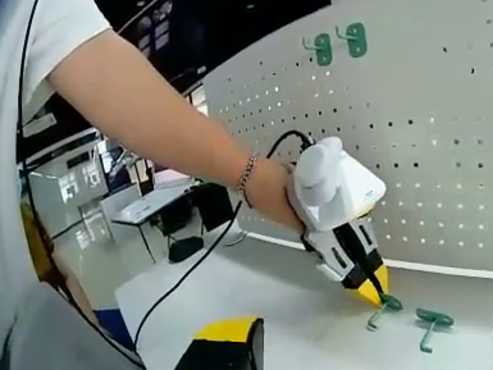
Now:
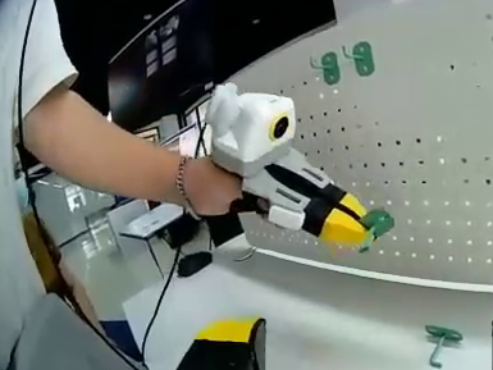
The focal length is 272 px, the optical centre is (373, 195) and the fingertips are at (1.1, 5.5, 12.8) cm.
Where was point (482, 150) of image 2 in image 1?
[474, 133]
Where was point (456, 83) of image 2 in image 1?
[449, 66]
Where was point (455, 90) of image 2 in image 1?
[447, 72]
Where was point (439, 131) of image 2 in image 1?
[432, 112]
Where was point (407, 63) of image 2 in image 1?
[401, 44]
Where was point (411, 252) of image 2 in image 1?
[402, 236]
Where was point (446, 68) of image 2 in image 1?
[439, 51]
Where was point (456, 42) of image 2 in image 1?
[450, 26]
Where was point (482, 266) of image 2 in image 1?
[473, 251]
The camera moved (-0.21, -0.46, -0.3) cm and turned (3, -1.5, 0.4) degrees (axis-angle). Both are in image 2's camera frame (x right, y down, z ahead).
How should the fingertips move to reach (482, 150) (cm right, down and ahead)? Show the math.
Same point in image 1: (474, 133)
Lens distortion: small
Without the rotation = (474, 133) rotated by (-3, 1.5, -0.4) degrees = (481, 147)
Shift in y = 147 - 150 = -3 px, too small to triangulate
Estimated depth ≈ 27.6 cm
Right of the camera ≈ 11.8 cm
Down from the camera ≈ -4.9 cm
From the fingertips = (right, down, depth) - fingertips = (11.8, -4.9, 27.6) - (1.1, 5.5, 12.8) = (10.7, -10.4, 14.8) cm
Between the fingers? no
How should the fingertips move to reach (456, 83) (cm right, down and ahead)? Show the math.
Same point in image 1: (449, 66)
Lens distortion: too large to triangulate
Estimated depth ≈ 26.4 cm
Right of the camera ≈ 8.9 cm
Down from the camera ≈ -11.9 cm
From the fingertips = (right, down, depth) - fingertips = (8.9, -11.9, 26.4) - (1.1, 5.5, 12.8) = (7.8, -17.4, 13.6) cm
Between the fingers? no
